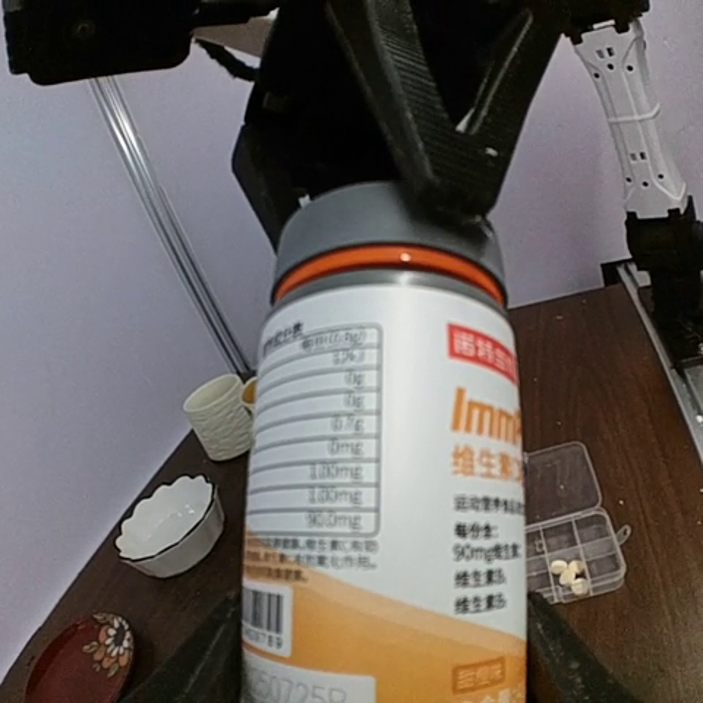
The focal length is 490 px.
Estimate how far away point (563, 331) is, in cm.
60.5
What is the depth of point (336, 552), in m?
0.07
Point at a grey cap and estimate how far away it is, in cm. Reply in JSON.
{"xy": [368, 213], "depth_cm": 8.7}
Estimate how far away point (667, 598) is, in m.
0.26
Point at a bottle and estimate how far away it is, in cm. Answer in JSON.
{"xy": [384, 560], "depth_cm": 6.4}
